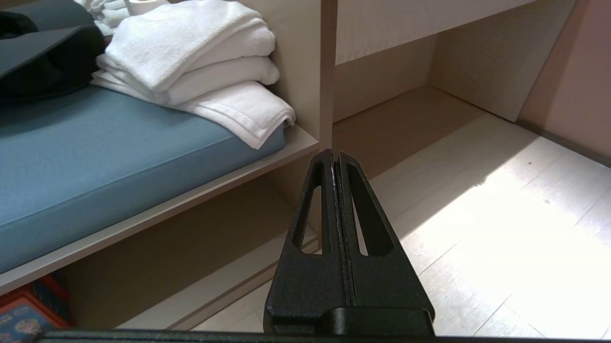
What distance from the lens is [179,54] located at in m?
0.548

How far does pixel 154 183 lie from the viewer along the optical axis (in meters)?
0.532

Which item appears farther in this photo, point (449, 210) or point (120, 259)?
point (449, 210)

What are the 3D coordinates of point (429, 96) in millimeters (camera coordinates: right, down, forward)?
(633, -394, 1576)

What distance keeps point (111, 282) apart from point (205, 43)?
693 mm

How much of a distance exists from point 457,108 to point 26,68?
155.6cm

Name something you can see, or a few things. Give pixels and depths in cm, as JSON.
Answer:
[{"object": "pale floor", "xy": [500, 224], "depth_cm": 101.7}]

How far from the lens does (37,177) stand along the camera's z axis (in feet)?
1.580

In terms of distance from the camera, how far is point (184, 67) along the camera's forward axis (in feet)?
1.820

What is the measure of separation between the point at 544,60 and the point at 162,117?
4.637 feet

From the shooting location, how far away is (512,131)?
4.461ft

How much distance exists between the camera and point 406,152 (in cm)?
128.9

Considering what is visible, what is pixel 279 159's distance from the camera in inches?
25.73

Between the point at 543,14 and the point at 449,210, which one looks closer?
the point at 449,210

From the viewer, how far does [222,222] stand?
963 mm

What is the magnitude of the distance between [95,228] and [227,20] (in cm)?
44.1

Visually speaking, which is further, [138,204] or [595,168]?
[595,168]

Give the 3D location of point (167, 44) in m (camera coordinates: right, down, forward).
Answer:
(-0.245, -0.232, 0.552)
